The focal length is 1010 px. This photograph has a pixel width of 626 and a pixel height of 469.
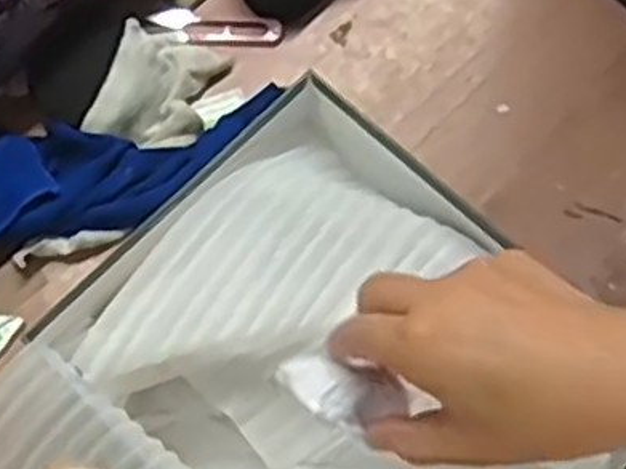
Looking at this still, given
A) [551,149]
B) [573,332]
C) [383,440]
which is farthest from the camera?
[551,149]

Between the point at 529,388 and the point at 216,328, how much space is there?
8.37 inches

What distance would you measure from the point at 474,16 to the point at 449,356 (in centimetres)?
42.7

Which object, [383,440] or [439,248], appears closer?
[383,440]

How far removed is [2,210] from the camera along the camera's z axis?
0.66m

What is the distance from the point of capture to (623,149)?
0.72 meters

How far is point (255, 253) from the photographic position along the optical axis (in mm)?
576

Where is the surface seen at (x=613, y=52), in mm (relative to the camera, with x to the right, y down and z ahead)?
(223, -136, 756)

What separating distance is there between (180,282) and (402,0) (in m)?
0.32

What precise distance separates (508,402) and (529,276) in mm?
52

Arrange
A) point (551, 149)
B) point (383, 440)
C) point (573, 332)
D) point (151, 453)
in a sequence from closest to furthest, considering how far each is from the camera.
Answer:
point (573, 332), point (383, 440), point (151, 453), point (551, 149)

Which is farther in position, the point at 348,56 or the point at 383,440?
the point at 348,56

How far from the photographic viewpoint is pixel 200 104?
0.72m

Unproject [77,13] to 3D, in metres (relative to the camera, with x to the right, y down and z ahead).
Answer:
(-0.171, -0.161, 0.720)

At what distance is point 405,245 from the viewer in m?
0.61

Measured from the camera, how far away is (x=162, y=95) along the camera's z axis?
0.70 m

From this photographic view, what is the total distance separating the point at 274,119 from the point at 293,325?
0.464 ft

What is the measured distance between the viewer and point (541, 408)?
383 mm

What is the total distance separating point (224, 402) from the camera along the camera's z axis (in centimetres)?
58.4

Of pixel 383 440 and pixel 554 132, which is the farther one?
pixel 554 132

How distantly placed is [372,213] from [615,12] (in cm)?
28.2

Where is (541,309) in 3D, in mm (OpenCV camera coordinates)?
(87, 28, 391)

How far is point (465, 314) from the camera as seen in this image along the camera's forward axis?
39.4 cm
